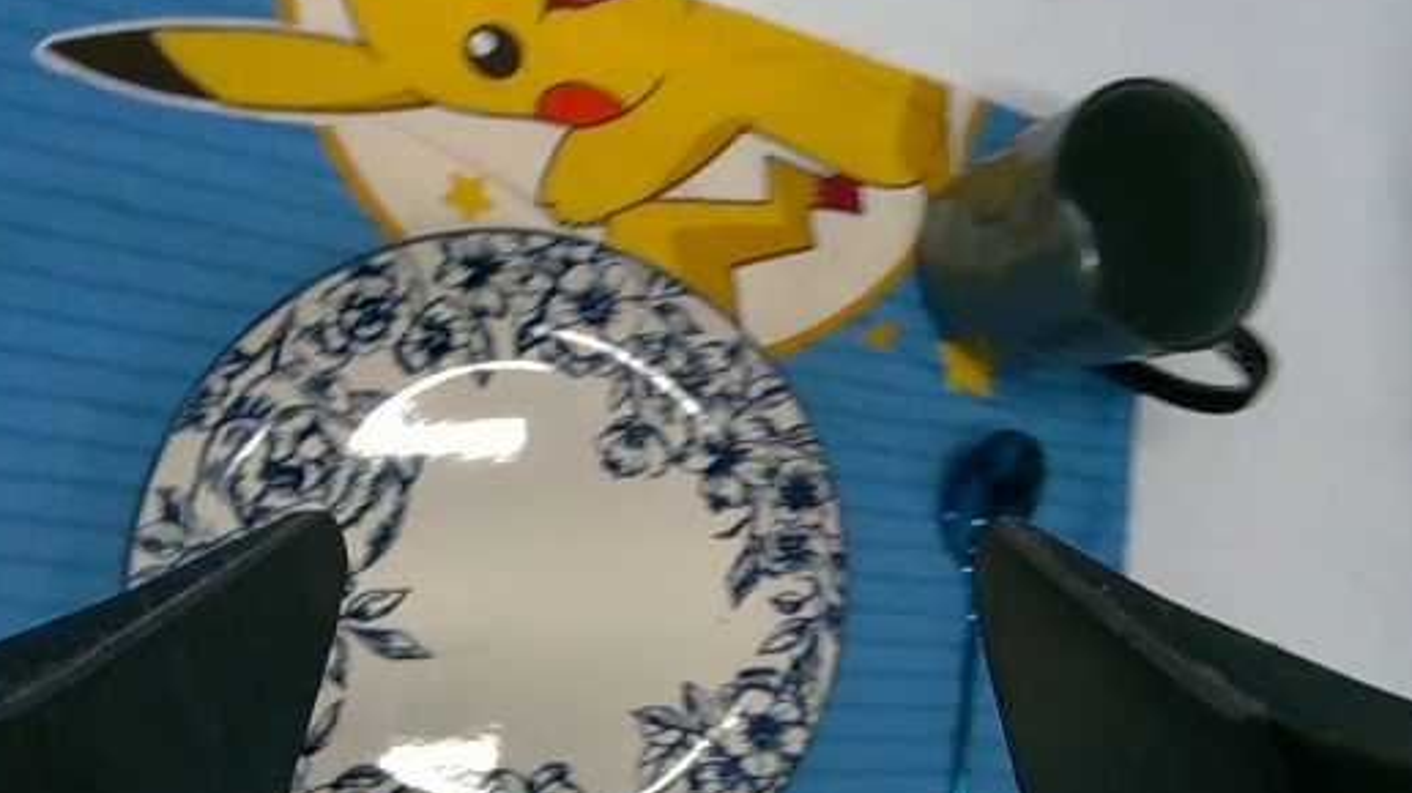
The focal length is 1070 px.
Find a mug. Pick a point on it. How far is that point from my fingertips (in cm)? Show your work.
Where the fingertips would meet: at (657, 535), depth ~ 14.9 cm
Mug: at (1071, 239), depth ~ 32.1 cm
Forward = object depth - fingertip depth = 32.1 - 14.9 = 17.2 cm
Right of the fingertips ~ 11.8 cm
Down from the fingertips ~ -6.9 cm
Straight-line distance = sqrt(forward**2 + right**2 + down**2) = sqrt(17.2**2 + 11.8**2 + (-6.9)**2) = 22.0 cm
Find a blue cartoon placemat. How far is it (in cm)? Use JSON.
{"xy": [67, 220], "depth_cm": 30.1}
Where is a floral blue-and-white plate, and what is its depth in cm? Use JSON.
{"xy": [573, 477], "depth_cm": 34.1}
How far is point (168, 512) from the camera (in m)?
0.290
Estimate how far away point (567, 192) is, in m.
0.353
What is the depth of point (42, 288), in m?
0.298
